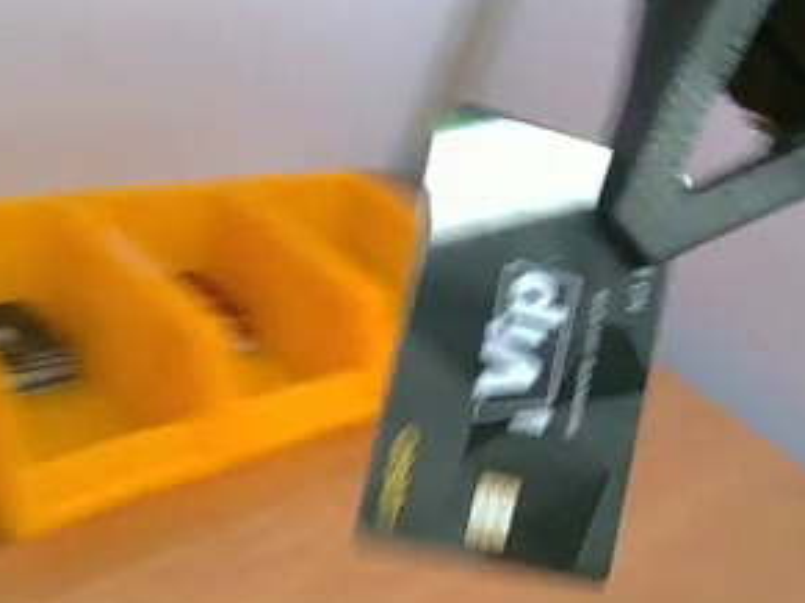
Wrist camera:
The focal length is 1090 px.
Side to side, the width of the black card at column 502, row 455 is about 4.9 centimetres.
In the real world, the longest dimension of the black card at column 502, row 455 is about 8.3 centimetres.
The camera is separated from the black card at column 502, row 455 by 20.6 centimetres.
